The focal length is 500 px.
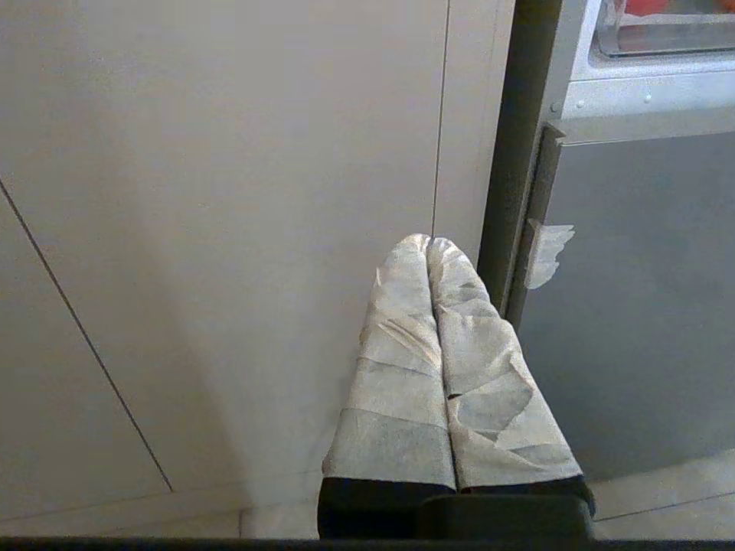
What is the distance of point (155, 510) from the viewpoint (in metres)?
0.89

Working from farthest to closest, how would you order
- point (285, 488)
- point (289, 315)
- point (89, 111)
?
point (285, 488) → point (289, 315) → point (89, 111)

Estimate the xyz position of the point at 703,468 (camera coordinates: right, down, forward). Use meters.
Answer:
(0.712, 0.409, 1.015)

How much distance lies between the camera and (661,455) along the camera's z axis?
962mm

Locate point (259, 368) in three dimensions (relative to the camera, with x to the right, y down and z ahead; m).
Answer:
(-0.150, 0.130, 0.701)

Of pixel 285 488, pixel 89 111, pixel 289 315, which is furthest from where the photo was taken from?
pixel 285 488

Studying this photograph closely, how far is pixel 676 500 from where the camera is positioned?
0.97m

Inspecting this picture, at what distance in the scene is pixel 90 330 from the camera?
62.2 cm

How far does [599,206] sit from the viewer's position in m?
0.55

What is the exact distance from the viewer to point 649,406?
0.84 m

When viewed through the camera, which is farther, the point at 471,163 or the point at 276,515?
the point at 276,515

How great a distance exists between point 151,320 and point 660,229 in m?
0.63

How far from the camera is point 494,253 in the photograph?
0.65 m

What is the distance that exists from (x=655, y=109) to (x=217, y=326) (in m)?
0.57

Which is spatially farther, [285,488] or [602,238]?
[285,488]

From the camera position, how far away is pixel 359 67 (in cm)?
47.6

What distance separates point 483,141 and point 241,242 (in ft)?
0.95

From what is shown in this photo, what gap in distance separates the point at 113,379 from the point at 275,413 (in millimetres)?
233

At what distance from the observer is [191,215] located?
1.769 feet

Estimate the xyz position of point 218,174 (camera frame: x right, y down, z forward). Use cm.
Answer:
(-15.1, -10.3, 51.4)

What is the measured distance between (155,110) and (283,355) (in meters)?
0.36

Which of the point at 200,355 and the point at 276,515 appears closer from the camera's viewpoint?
the point at 200,355

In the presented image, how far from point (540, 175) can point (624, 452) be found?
668 mm
